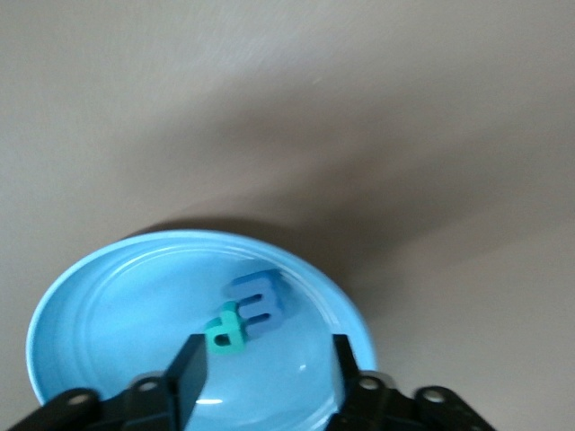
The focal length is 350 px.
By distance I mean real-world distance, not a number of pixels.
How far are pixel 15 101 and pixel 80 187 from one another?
0.048 metres

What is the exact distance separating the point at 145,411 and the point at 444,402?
0.086 m

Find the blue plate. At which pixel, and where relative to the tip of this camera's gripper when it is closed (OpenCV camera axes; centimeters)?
[72, 296], offset (-10.7, -2.1, 2.2)

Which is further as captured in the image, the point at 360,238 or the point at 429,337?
the point at 429,337

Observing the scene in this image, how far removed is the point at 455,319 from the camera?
0.217 meters

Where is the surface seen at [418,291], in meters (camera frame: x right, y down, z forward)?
(0.077, 0.043, 0.208)

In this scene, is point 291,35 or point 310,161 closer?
point 291,35

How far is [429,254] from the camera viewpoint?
0.654 feet

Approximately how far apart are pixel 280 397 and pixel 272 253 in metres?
0.117

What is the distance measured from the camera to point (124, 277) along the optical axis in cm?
19.0

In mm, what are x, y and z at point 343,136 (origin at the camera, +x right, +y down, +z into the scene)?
(27, -42, 174)

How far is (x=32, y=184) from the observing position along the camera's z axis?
0.180 meters

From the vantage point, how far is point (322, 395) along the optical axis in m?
0.224

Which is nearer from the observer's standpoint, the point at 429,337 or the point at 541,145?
the point at 541,145

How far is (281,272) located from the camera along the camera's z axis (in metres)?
0.192

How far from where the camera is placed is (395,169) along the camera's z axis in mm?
181

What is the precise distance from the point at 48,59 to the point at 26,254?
10.7 centimetres

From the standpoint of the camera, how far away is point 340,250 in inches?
7.76
